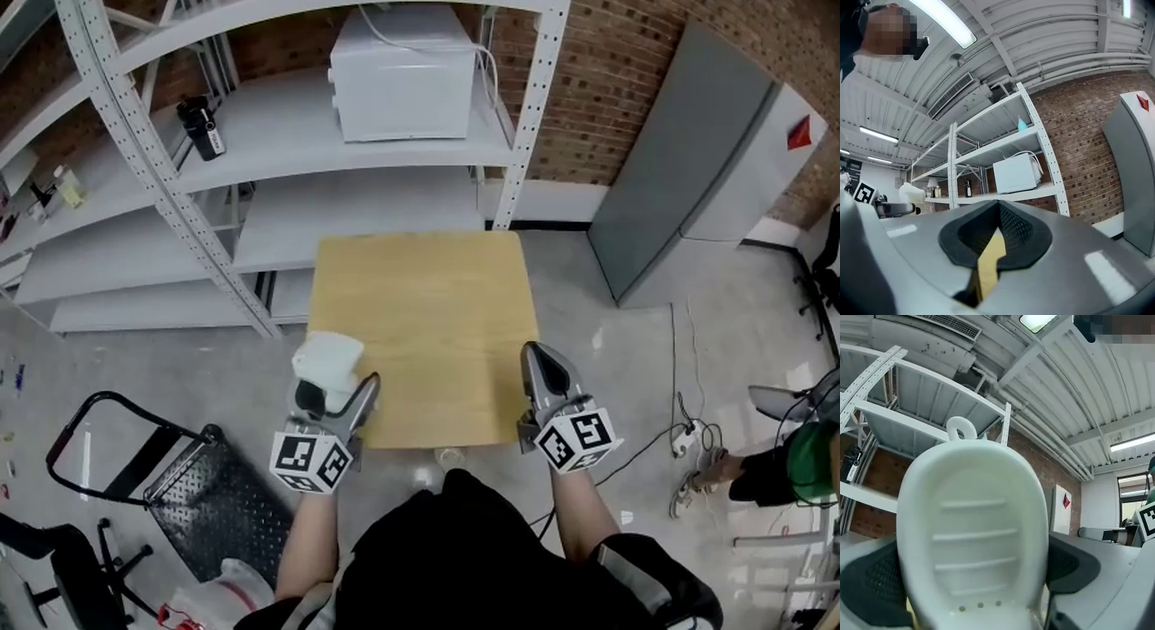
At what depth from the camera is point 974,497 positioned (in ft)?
0.26

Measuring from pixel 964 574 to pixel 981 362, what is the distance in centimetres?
194.8

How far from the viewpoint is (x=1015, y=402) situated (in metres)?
1.47

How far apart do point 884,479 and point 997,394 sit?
1.55m

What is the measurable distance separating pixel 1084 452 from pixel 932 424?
332.6cm

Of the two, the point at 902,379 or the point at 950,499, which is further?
the point at 902,379

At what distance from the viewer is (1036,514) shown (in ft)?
0.27

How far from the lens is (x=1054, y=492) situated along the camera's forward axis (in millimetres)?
1319

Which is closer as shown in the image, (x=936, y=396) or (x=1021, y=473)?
(x=1021, y=473)

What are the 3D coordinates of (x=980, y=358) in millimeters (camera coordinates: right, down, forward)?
(-154, -1462, 1244)

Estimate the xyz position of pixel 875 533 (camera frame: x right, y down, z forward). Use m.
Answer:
(-1.005, 0.530, 0.665)

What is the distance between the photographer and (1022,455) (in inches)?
79.04

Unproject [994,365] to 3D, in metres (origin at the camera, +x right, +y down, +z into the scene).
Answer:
(0.016, -1.401, 1.328)

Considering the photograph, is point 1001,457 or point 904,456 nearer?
point 1001,457

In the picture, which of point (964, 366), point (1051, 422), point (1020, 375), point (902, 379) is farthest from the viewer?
point (1051, 422)

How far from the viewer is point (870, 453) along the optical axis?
696 millimetres

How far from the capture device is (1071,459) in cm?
261.0

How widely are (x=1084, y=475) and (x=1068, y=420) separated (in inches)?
73.17

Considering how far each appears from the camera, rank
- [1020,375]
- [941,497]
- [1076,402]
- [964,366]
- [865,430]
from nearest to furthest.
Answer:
[941,497] → [865,430] → [964,366] → [1020,375] → [1076,402]

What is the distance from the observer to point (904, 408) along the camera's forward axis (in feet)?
2.96

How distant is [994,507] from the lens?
0.265 ft

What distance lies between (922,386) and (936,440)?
48.7cm

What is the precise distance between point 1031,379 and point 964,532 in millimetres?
1988
